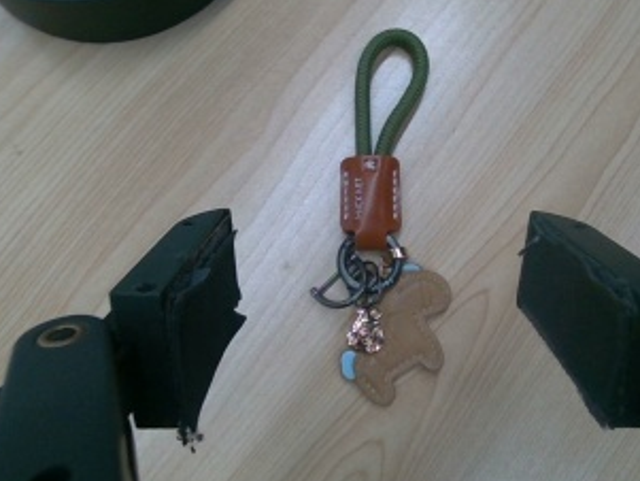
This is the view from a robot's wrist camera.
### Camera-to-small shiny charm located at <364, 335> range, in inches?
That's 7.6 inches.

### Whats the length of the tan tag located at <371, 171>
I need it in inches.
Around 1.6 inches, longest side.

### For a two-finger grasp, how wide is the tan tag located at <371, 171>, in inches?
I'd put it at 1.0 inches.

